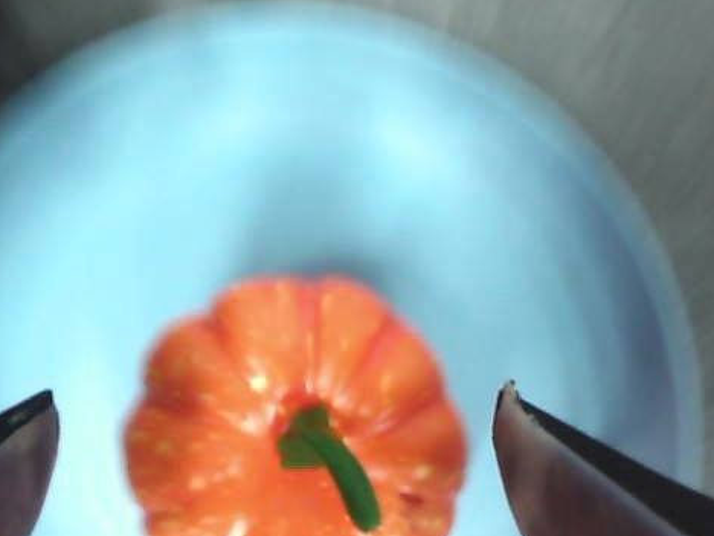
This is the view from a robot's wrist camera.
Query: Work out how much the end effector should move sideways and vertically to point at the blue plate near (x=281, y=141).
Result: right 1 mm, up 36 mm
Query: Work out how much the end effector should move sideways and vertically to point at the orange-red pumpkin.
Result: right 4 mm, down 14 mm
Query: Estimate depth: the blue plate.
Result: 201 mm
